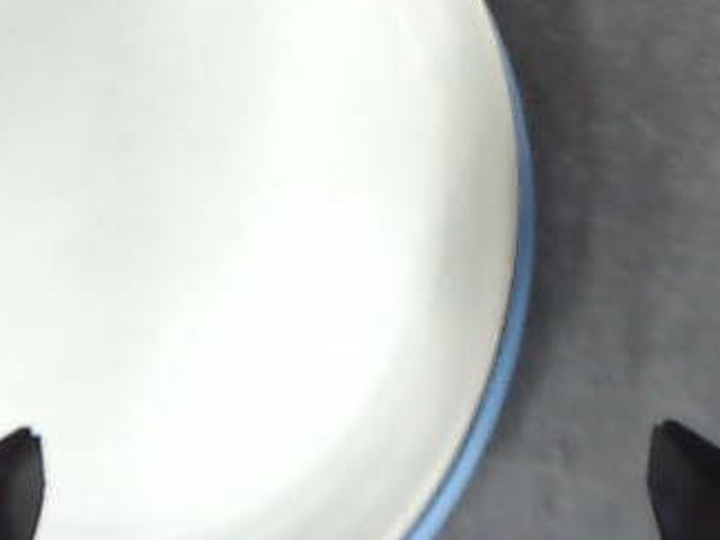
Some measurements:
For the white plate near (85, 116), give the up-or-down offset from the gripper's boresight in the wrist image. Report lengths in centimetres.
Up: 0.8 centimeters.

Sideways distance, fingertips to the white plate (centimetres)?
Left: 6.4 centimeters.

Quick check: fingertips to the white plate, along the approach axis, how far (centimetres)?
About 13.0 centimeters.

